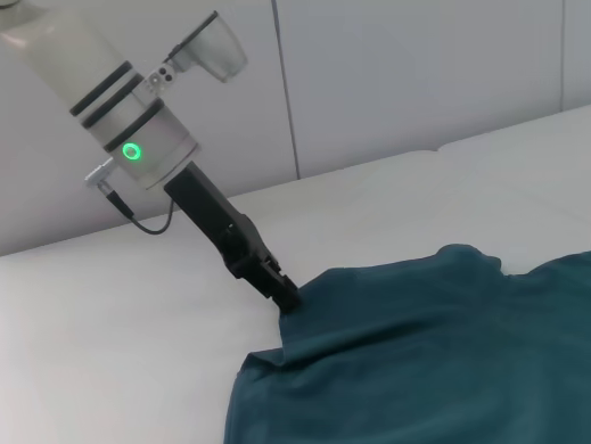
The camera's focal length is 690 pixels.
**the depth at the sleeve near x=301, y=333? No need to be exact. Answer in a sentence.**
It's 54 centimeters away.

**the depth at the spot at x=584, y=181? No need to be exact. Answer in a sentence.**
It's 73 centimeters away.

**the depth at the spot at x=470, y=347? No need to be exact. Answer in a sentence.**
It's 49 centimeters away.

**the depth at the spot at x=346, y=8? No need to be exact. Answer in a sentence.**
It's 80 centimeters away.

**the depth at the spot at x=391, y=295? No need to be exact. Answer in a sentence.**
It's 56 centimeters away.

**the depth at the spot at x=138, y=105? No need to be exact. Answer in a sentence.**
It's 46 centimeters away.

